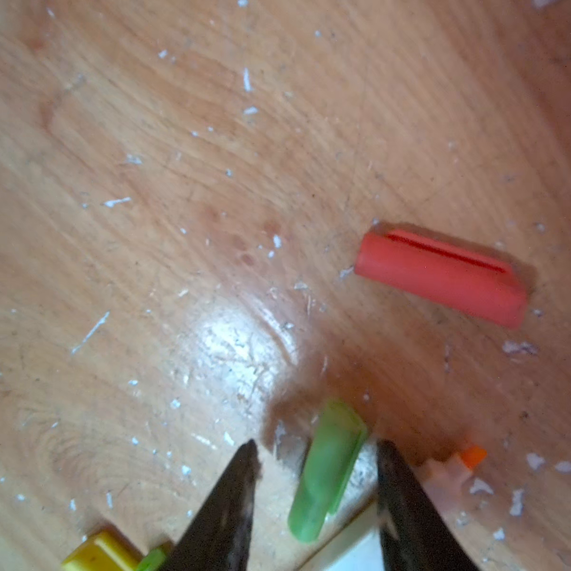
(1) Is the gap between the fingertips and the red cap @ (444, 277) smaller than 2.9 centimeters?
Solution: no
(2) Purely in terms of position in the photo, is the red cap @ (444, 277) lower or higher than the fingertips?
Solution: higher
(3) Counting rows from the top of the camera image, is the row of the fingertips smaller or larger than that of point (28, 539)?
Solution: smaller
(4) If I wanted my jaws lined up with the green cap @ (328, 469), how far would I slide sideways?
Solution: 0.4 centimeters to the right
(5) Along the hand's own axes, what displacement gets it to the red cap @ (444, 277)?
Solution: 3.3 centimeters to the right, then 5.1 centimeters up, then 1.0 centimeters forward
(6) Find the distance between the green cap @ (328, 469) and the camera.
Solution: 9.2 centimeters
